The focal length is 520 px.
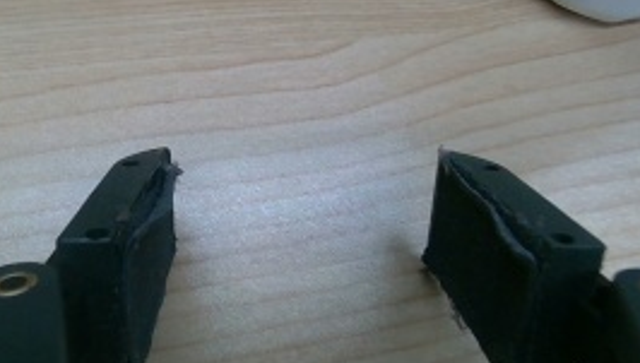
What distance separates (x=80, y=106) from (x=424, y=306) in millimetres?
89

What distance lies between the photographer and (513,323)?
3.01 inches

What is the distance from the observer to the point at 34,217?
105 millimetres

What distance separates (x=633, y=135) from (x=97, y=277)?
0.130 meters

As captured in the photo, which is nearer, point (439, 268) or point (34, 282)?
point (34, 282)

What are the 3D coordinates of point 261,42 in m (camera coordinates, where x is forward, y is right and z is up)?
(0.135, -0.016, 0.036)

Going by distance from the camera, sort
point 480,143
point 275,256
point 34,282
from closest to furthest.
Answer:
point 34,282 < point 275,256 < point 480,143

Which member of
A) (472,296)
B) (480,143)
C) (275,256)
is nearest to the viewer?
(472,296)

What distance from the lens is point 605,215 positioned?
0.414 ft

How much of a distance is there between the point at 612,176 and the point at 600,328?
0.235 feet

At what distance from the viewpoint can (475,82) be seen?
0.454ft

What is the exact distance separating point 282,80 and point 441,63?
42 mm

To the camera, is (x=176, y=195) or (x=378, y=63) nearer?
(x=176, y=195)

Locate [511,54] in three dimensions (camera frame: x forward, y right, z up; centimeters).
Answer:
(14.5, 5.0, 3.4)

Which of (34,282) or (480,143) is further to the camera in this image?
(480,143)

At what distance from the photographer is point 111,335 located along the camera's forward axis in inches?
2.71

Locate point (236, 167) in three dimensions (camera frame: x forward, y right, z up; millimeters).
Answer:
(117, -19, 3)

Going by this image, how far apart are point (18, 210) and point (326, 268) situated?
0.067 metres

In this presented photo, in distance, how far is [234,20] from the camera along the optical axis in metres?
0.137

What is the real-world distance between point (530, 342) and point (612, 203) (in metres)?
0.067

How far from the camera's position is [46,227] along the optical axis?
0.342 ft

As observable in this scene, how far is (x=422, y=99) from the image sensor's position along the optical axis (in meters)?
0.133

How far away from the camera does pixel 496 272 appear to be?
0.080 metres
